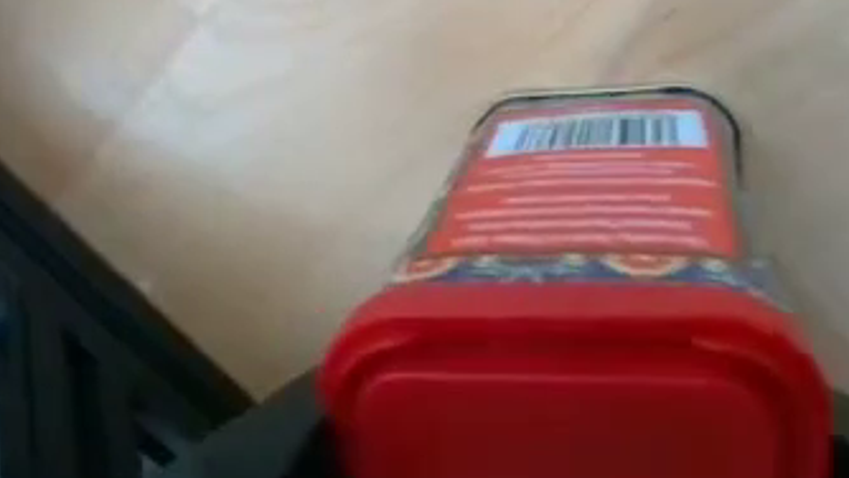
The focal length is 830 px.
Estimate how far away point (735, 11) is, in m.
0.13
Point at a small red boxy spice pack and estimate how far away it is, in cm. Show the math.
Position in the image: (580, 402)
Edge pixels: (324, 394), (827, 394)
Size in the image = 827 - 324 = 503 px
True size: about 4.5 cm
Depth = focal length * true size / size in the image = 830 * 4.5 / 503 = 7.4 cm
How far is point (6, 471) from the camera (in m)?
0.14
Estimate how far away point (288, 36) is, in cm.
15.2
